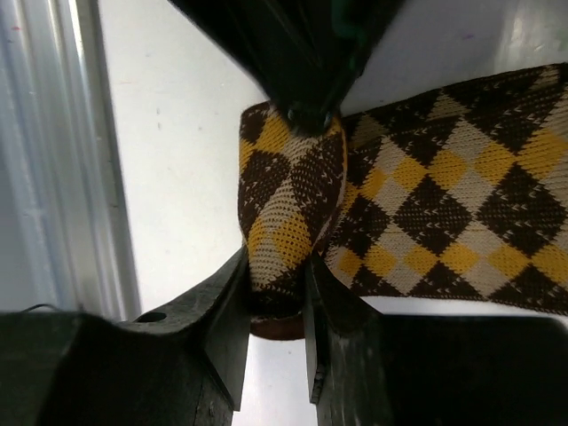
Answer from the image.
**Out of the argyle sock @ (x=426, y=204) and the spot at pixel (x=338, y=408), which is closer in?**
The spot at pixel (x=338, y=408)

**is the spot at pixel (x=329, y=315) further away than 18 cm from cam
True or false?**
False

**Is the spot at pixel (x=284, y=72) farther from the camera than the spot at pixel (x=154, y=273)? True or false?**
False

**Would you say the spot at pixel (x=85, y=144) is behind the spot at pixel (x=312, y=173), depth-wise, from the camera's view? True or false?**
True

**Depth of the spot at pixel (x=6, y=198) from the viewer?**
25.9 cm

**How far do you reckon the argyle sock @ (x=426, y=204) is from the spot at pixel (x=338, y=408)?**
10.3 cm

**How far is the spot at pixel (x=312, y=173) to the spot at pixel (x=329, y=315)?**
5.9 cm

